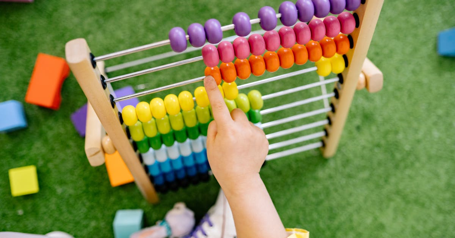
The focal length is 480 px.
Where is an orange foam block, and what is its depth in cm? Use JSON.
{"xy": [47, 81], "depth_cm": 64.5}
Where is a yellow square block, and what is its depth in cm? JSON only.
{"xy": [23, 180], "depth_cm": 61.5}
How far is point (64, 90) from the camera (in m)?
0.663
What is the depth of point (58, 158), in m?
0.635
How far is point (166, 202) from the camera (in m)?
0.618
